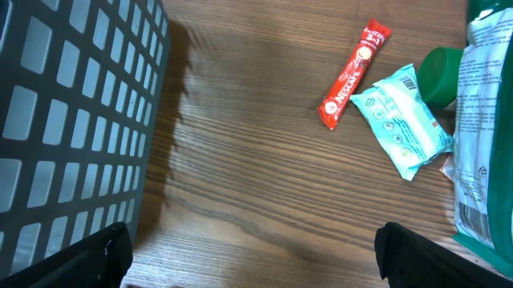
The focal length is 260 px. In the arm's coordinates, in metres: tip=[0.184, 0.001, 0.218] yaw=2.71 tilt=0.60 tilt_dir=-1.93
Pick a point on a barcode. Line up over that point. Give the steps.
Barcode: pixel (405, 79)
Going straight down, the gripper lands at: (265, 197)
Offset right in the picture ≈ 0.164 m
Offset up in the picture ≈ 0.138 m
Picture right, in the arm's axes = (cos(yaw), sin(yaw)) = (cos(2.71), sin(2.71)) = (-0.908, 0.418)
Picture up, in the arm's axes = (-sin(yaw), cos(yaw)) = (-0.418, -0.908)
Move = offset right * picture right + offset up * picture up = 0.164 * (-0.908, 0.418) + 0.138 * (-0.418, -0.908) = (-0.207, -0.057) m
Goal = tip + move = (0.184, 0.001) + (-0.207, -0.057) = (-0.023, -0.056) m
Length of the move = sqrt((-0.207)^2 + (-0.057)^2) = 0.215 m
Lined up to begin with (within 0.02 m)? 0.215 >= 0.02, so no
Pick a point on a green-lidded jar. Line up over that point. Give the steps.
Green-lidded jar: pixel (437, 74)
Going straight down, the gripper lands at: (265, 197)
Offset right in the picture ≈ 0.185 m
Offset up in the picture ≈ 0.134 m
Picture right, in the arm's axes = (cos(yaw), sin(yaw)) = (cos(2.71), sin(2.71)) = (-0.908, 0.418)
Picture up, in the arm's axes = (-sin(yaw), cos(yaw)) = (-0.418, -0.908)
Move = offset right * picture right + offset up * picture up = 0.185 * (-0.908, 0.418) + 0.134 * (-0.418, -0.908) = (-0.224, -0.044) m
Goal = tip + move = (0.184, 0.001) + (-0.224, -0.044) = (-0.040, -0.043) m
Length of the move = sqrt((-0.224)^2 + (-0.044)^2) = 0.228 m
Lined up to begin with (within 0.02 m)? 0.228 >= 0.02, so no
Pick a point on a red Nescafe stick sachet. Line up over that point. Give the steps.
Red Nescafe stick sachet: pixel (377, 33)
Going straight down, the gripper lands at: (265, 197)
Offset right in the picture ≈ 0.145 m
Offset up in the picture ≈ 0.210 m
Picture right, in the arm's axes = (cos(yaw), sin(yaw)) = (cos(2.71), sin(2.71)) = (-0.908, 0.418)
Picture up, in the arm's axes = (-sin(yaw), cos(yaw)) = (-0.418, -0.908)
Move = offset right * picture right + offset up * picture up = 0.145 * (-0.908, 0.418) + 0.210 * (-0.418, -0.908) = (-0.219, -0.130) m
Goal = tip + move = (0.184, 0.001) + (-0.219, -0.130) = (-0.035, -0.129) m
Length of the move = sqrt((-0.219)^2 + (-0.130)^2) = 0.255 m
Lined up to begin with (within 0.02 m)? 0.255 >= 0.02, so no
